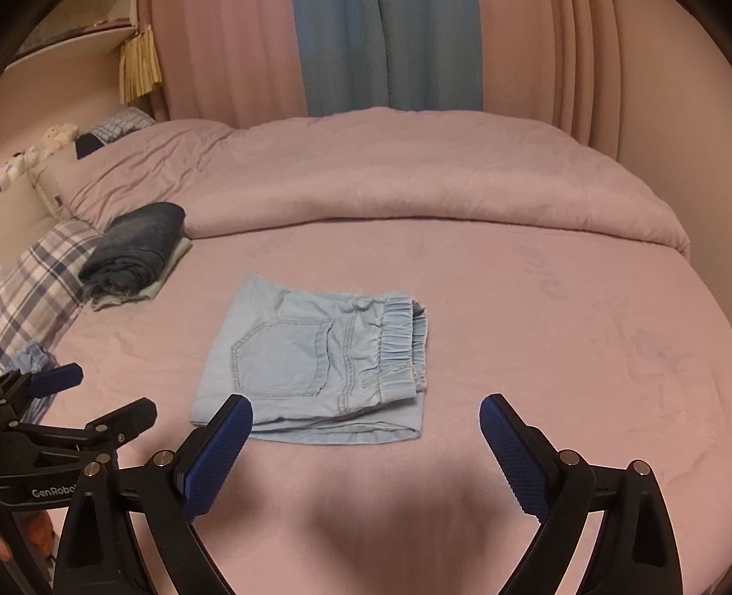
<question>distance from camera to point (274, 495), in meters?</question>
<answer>The depth is 0.201m.</answer>
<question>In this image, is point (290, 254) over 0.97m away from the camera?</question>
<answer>no</answer>
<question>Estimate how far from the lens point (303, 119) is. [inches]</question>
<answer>Looks like 36.5in.</answer>
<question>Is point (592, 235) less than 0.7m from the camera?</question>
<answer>yes</answer>
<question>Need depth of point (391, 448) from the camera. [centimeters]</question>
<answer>Depth: 22.7cm.</answer>
